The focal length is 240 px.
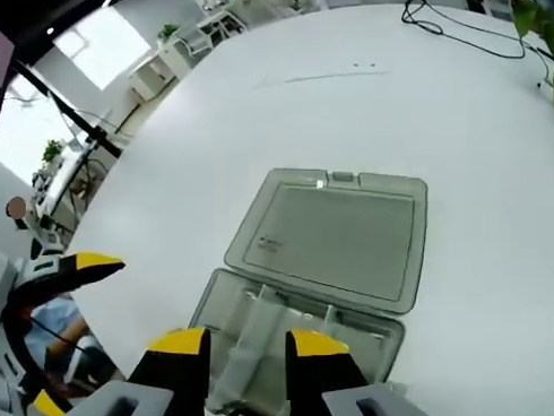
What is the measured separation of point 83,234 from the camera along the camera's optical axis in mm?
484

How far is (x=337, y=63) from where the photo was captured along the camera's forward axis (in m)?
0.399

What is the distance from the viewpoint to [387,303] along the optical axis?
0.144 m

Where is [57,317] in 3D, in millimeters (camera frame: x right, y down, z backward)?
(-930, 457, -613)

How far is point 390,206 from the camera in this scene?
0.631 feet

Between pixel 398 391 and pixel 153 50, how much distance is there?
5955mm

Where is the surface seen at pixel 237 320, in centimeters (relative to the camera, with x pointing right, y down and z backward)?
(-3.6, 10.9, -21.1)

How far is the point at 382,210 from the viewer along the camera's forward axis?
0.194 metres

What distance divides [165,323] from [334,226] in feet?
0.728

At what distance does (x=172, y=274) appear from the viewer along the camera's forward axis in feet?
0.913

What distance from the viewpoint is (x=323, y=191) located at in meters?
0.228

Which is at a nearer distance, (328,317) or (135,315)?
(328,317)

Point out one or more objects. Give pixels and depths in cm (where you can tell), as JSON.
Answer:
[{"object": "box", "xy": [338, 232], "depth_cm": 20.0}, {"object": "clear divider", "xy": [239, 358]}]

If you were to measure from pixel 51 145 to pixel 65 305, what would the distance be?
2.543m

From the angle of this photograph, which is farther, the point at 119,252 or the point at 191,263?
the point at 119,252

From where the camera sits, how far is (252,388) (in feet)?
0.549

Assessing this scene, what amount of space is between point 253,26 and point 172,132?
172.5 centimetres

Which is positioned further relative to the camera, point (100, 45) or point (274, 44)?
point (100, 45)
